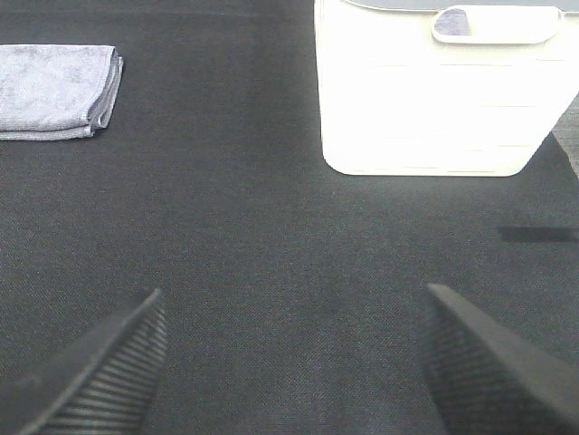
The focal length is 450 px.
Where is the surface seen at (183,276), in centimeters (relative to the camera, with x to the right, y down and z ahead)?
(-9.5, 6.7, 40.4)

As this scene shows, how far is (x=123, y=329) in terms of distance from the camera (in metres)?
0.094

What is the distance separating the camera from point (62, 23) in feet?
2.149

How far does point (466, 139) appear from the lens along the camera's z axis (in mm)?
427

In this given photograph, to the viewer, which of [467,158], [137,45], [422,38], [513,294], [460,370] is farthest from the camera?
[137,45]

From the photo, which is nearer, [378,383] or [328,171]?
[378,383]

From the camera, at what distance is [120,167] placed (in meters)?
0.485

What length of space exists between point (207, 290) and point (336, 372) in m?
0.129

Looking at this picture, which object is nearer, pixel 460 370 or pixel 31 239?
pixel 460 370

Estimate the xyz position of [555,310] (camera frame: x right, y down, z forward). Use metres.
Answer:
(0.227, 0.093, 0.391)

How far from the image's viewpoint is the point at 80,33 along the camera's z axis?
2.099 feet

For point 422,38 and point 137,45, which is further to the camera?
point 137,45

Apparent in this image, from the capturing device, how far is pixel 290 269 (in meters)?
0.410

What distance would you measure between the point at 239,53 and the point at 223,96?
0.303 feet

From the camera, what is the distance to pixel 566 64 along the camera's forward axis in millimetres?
354

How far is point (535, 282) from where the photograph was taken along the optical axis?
1.336ft

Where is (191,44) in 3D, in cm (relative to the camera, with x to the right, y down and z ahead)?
(-13.6, -21.7, 63.0)

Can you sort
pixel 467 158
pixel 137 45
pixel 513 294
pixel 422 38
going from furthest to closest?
pixel 137 45 → pixel 467 158 → pixel 513 294 → pixel 422 38

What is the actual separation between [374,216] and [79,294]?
279mm

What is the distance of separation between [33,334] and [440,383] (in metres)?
0.362

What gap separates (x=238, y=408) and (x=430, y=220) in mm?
248

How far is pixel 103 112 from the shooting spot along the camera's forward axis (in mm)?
532

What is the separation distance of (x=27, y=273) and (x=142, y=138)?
0.610 feet
